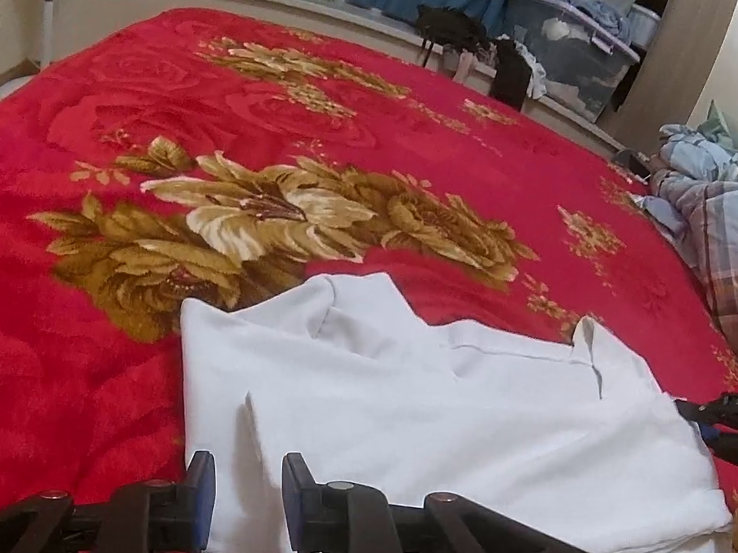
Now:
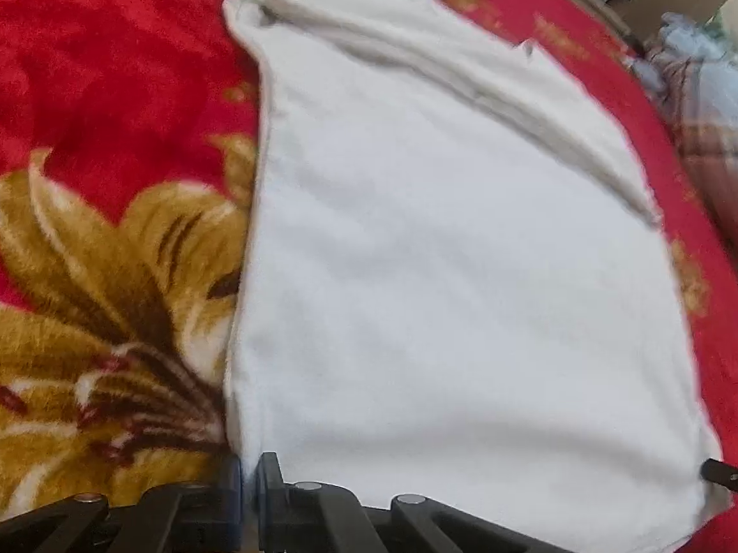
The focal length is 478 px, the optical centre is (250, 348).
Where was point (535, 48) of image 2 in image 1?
[594, 329]
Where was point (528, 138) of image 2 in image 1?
out of view
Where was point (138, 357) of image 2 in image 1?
out of view
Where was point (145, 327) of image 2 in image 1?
out of view
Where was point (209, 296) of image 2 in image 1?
out of view
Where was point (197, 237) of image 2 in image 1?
out of view
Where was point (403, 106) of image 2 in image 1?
out of view
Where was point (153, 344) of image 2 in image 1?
out of view
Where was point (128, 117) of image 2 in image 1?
out of view
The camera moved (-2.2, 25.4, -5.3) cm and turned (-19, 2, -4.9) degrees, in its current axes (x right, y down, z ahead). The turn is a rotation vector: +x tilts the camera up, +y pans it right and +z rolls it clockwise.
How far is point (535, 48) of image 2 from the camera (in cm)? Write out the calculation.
Match in image 1: (594, 329)
Lens distortion: too large to triangulate
Estimated depth ≈ 41.8 cm
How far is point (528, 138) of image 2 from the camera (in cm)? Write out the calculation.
Match in image 1: out of view, so can't triangulate
Estimated depth ≈ 30.5 cm
